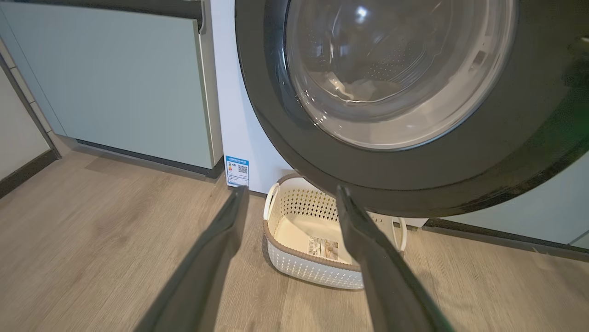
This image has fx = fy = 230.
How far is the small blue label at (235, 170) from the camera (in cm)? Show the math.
Actual span: about 7.1 cm
Edges: (225, 171), (248, 170)
Span in pixels = sqrt((248 - 225)^2 + (171 - 170)^2) = 23 px
Depth = focal length * actual span / span in pixels = 230 * 7.1 / 23 = 71.0 cm
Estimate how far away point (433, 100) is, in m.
0.433
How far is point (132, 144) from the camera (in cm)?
67.8
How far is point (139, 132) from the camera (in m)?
0.637
